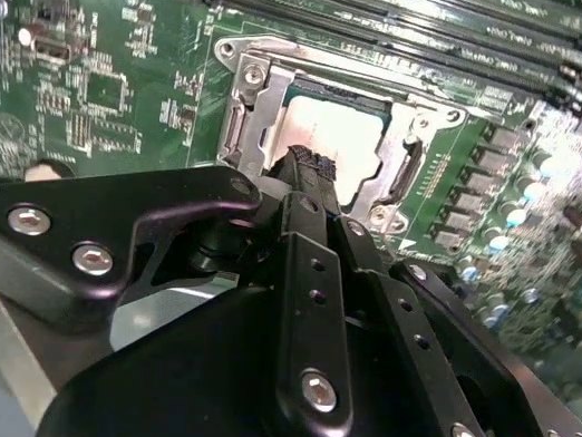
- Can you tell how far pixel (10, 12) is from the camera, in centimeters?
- 15.9 cm
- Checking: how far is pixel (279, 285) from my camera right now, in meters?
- 0.085 m
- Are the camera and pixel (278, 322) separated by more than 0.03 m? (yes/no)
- yes
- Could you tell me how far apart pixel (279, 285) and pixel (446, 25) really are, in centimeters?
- 12.6 cm
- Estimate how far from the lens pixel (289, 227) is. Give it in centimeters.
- 10.7 cm
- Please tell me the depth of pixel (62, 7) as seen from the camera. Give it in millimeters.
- 157 mm
